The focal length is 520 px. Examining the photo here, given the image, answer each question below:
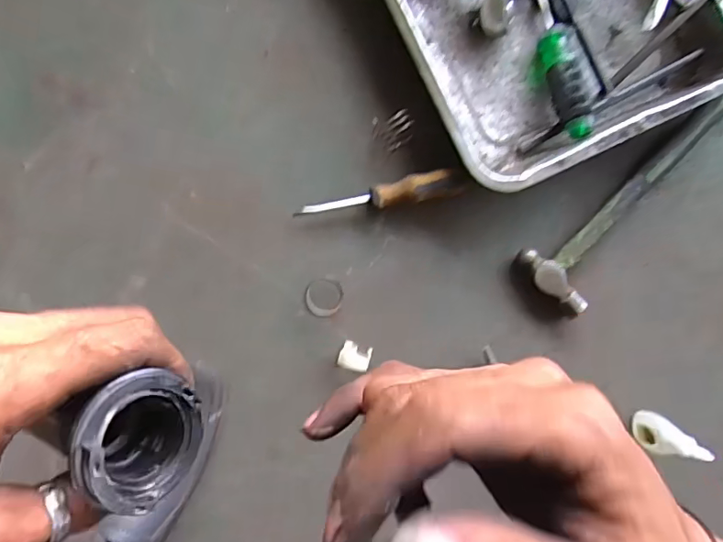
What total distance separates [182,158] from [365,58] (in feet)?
0.633

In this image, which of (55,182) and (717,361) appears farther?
(717,361)

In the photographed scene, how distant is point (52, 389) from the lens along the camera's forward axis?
0.505 feet

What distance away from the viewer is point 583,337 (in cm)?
49.8

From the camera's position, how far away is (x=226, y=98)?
46.7 cm

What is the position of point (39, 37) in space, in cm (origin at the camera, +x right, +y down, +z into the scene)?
(-28.8, -21.0, 45.3)

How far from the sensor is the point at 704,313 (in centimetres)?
52.4

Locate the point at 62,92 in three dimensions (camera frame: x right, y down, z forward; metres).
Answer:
(-0.269, -0.161, 0.458)

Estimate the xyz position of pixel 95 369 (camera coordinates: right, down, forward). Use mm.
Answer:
(-84, 31, 162)

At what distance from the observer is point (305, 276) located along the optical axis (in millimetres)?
477

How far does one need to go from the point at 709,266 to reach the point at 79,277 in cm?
59.2

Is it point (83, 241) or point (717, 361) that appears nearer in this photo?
point (83, 241)

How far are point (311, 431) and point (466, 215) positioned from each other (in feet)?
1.112

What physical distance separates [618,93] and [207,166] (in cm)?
38.8

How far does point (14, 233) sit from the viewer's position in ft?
1.485

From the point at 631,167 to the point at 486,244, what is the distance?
15.8 cm

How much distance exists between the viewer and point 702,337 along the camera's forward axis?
527mm

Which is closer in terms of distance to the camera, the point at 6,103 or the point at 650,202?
the point at 6,103

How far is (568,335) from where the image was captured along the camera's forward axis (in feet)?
1.656

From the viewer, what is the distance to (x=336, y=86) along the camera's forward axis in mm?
476

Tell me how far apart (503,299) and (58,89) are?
1.473ft
